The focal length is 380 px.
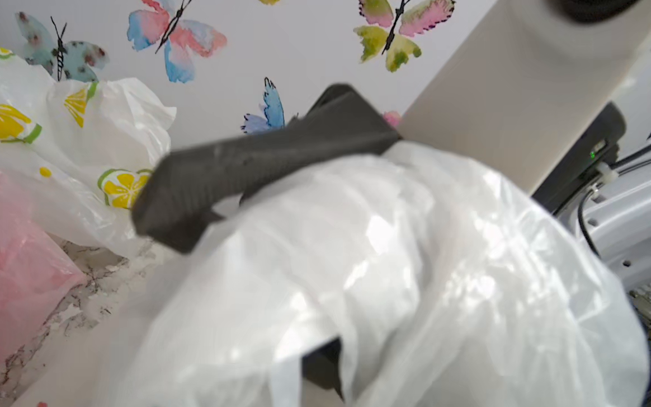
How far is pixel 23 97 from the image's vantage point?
37.2 cm

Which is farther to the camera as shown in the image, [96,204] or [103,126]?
[103,126]

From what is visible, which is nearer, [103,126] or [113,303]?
[113,303]

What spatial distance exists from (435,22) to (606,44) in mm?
537

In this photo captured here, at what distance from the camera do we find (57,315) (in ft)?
1.01

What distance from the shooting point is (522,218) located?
0.09 metres

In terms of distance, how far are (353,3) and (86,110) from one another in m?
0.39

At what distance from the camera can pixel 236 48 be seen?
58.9 centimetres

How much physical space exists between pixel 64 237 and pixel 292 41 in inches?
16.16

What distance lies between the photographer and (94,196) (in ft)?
1.20

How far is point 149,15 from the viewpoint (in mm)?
569

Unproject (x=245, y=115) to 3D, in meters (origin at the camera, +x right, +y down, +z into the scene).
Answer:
(-0.136, -0.135, 0.627)

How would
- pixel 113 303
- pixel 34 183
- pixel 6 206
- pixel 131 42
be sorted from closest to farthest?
pixel 6 206, pixel 34 183, pixel 113 303, pixel 131 42

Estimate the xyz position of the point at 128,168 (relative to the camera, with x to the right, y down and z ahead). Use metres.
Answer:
(-0.216, -0.035, 0.389)

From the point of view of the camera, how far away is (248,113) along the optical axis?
626mm

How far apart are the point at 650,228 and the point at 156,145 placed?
42.4 cm

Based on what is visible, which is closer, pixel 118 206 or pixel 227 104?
pixel 118 206

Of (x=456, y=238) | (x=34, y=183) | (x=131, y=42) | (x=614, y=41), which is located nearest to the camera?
(x=456, y=238)

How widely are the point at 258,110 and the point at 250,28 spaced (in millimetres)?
113

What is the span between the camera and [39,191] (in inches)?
12.86

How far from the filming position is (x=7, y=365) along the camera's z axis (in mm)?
253

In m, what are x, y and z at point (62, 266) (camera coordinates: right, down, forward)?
(-0.214, 0.048, 0.278)

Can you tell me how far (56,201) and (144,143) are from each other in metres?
0.10
